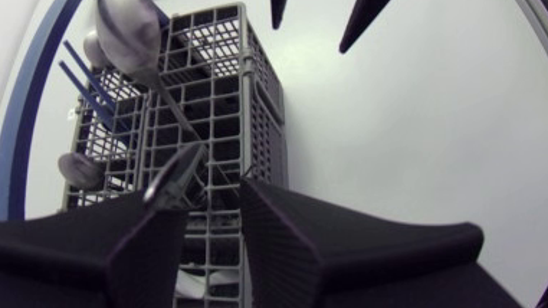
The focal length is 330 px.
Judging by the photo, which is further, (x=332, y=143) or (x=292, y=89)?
(x=292, y=89)

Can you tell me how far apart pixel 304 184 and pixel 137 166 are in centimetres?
14.9

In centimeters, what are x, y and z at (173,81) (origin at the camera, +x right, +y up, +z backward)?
(-7.0, 5.0, -21.5)

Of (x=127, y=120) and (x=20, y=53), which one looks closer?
(x=127, y=120)

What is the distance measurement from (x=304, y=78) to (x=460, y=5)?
0.669 ft

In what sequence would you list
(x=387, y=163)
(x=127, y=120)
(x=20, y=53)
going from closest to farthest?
(x=127, y=120)
(x=387, y=163)
(x=20, y=53)

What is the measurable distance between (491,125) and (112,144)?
320 millimetres

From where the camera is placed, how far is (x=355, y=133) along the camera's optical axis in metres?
0.29

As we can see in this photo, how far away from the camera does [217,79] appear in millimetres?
207

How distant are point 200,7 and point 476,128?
36.4 cm

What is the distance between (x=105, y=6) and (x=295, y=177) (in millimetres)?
211

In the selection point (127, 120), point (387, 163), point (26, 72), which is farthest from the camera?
point (387, 163)

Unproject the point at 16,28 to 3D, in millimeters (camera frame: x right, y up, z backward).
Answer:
(-600, 278, -547)

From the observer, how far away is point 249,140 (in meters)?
0.18

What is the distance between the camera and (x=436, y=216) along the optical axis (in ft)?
0.82

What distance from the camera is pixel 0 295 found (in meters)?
0.03

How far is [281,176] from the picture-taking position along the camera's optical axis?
26.4 cm

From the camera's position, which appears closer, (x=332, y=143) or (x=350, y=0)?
(x=332, y=143)

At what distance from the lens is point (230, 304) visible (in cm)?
16.5

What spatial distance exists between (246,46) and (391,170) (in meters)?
0.16

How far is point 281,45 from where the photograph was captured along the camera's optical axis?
0.34m

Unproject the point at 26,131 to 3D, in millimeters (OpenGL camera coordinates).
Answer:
(-97, 5, -102)

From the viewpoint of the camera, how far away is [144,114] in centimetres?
20.9
